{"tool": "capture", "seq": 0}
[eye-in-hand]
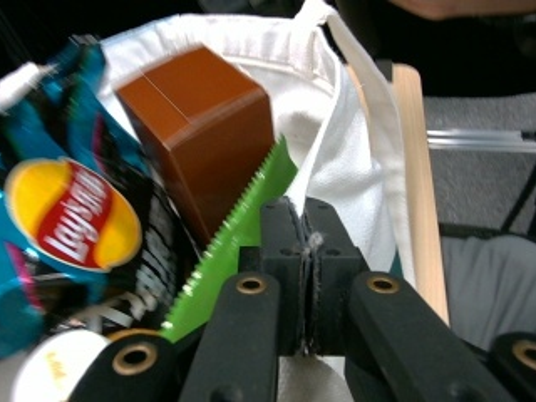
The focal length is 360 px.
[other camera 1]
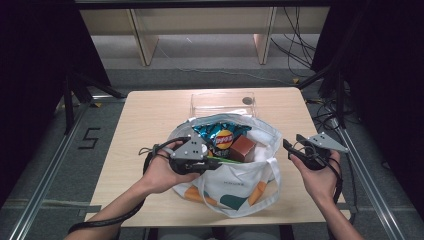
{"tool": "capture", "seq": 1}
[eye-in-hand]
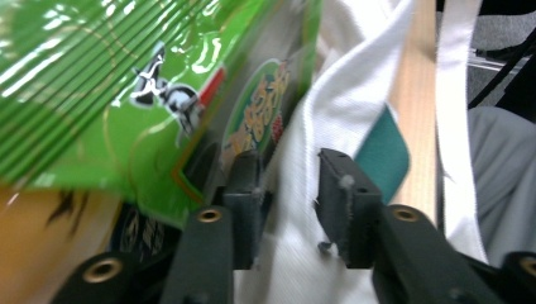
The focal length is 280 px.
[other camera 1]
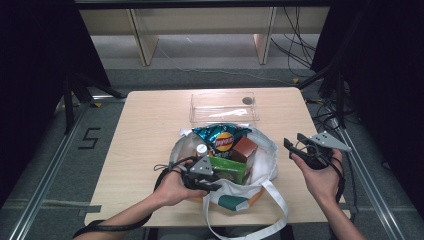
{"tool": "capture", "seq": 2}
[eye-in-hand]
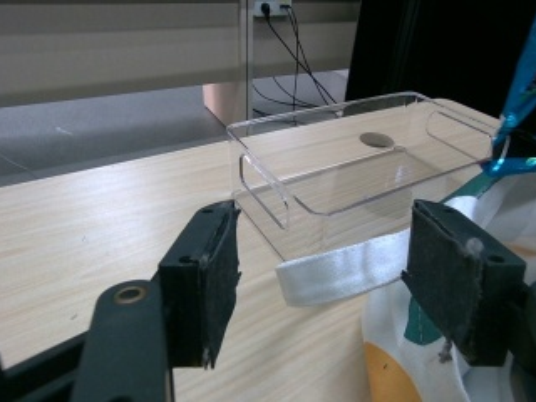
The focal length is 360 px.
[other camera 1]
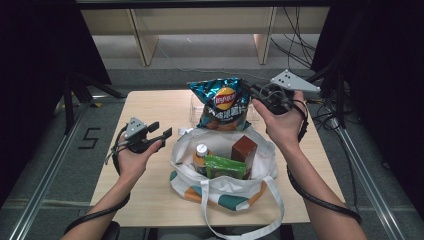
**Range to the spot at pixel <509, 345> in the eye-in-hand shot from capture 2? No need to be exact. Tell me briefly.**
69 mm from the camera.

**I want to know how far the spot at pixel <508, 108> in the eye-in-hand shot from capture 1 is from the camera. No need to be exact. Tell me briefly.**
About 383 mm from the camera.

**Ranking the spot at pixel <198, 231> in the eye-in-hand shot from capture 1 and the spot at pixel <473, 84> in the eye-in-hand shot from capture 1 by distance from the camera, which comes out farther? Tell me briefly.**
The spot at pixel <473, 84> in the eye-in-hand shot from capture 1 is further.

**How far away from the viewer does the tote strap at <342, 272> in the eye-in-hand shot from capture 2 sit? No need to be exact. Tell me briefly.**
Its depth is about 170 mm.

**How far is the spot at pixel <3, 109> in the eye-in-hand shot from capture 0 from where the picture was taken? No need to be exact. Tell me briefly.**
About 154 mm.

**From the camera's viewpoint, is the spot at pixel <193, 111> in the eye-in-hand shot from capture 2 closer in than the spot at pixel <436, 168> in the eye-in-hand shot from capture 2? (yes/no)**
No.

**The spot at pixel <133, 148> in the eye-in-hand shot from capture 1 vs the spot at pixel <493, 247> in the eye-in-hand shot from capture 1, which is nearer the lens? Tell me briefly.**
The spot at pixel <133, 148> in the eye-in-hand shot from capture 1 is closer.

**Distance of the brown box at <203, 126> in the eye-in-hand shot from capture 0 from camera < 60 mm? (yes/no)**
No.

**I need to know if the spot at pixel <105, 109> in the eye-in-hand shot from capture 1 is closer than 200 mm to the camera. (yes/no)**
Yes.

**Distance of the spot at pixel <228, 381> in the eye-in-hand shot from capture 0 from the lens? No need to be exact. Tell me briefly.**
That's 49 mm.

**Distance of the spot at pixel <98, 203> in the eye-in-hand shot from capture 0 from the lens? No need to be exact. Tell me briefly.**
Around 173 mm.

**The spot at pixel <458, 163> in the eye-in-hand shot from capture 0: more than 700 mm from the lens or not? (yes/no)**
Yes.

